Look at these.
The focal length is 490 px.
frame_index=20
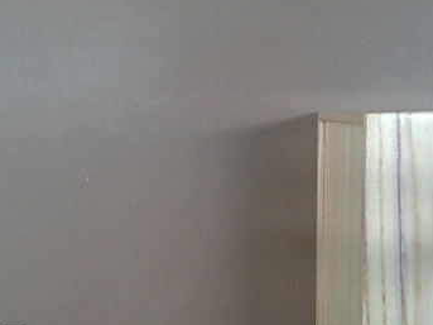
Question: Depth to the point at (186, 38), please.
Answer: 63.9 cm, roughly.

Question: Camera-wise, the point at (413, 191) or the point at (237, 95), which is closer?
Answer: the point at (413, 191)

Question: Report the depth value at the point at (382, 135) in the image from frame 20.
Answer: Maybe 43.9 cm.

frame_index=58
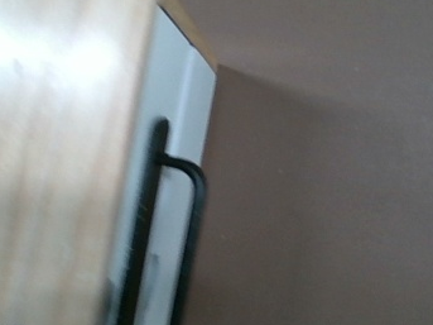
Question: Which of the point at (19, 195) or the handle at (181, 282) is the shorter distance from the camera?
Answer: The point at (19, 195) is closer.

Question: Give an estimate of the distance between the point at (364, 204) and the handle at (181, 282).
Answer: About 20.7 cm.

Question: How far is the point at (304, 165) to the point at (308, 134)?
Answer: Around 2.6 cm.

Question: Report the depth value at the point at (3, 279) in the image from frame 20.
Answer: I'd say 66.8 cm.

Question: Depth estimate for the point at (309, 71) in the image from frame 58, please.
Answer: The point at (309, 71) in the image from frame 58 sits about 42.6 cm away.

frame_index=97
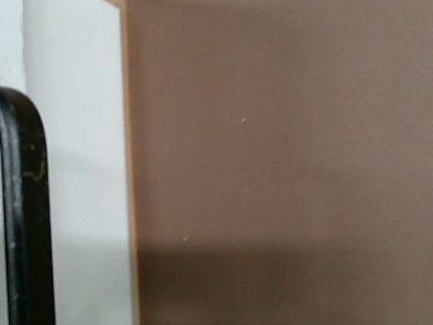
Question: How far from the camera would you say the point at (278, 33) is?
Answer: 27.1 cm or so.

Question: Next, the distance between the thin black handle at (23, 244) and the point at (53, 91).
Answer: The distance is about 11.5 cm.

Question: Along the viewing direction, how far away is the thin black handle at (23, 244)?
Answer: Roughly 12.9 cm from the viewpoint.

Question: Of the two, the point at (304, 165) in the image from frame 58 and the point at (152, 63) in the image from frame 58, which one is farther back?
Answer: The point at (304, 165) in the image from frame 58 is the farther one.

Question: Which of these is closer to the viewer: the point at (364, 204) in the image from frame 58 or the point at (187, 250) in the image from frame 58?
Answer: The point at (187, 250) in the image from frame 58, by the look of it.

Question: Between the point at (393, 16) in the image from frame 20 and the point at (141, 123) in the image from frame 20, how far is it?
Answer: ~35.4 cm

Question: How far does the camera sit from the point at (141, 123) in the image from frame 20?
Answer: That's 64.9 cm.

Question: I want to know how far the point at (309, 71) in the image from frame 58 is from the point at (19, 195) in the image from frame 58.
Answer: ~27.7 cm

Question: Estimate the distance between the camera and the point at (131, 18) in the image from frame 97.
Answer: 30.1 cm, roughly.

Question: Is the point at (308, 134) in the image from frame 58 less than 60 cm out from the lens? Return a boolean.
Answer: true

